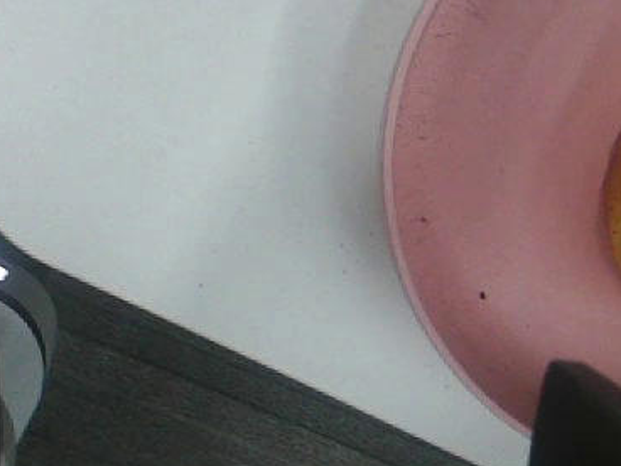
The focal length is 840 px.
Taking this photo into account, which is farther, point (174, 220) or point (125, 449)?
point (125, 449)

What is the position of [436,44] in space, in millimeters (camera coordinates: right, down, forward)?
(41, -61, 272)

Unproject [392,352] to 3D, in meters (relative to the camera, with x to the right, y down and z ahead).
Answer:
(0.028, 0.040, 0.289)

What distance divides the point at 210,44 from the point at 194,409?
79.4 cm

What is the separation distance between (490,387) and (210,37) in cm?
15.0

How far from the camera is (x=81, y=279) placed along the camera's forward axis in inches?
10.55

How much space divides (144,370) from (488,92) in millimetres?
775

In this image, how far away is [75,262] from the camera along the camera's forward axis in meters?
0.27

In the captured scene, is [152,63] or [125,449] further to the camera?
[125,449]

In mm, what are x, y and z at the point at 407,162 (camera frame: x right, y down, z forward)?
(32, -23, 277)

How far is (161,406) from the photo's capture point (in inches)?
39.23

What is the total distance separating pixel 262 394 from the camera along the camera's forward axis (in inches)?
39.56

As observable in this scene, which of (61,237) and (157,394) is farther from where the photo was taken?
(157,394)

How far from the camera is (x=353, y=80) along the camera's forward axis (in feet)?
0.89

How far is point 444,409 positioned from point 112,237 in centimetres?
12.8

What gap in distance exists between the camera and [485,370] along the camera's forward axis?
0.29m

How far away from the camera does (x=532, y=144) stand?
0.937 ft

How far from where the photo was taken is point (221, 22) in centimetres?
26.0

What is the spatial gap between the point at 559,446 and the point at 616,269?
202 mm

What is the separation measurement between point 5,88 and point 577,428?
20.5 centimetres

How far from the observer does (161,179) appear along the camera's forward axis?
26.5 cm
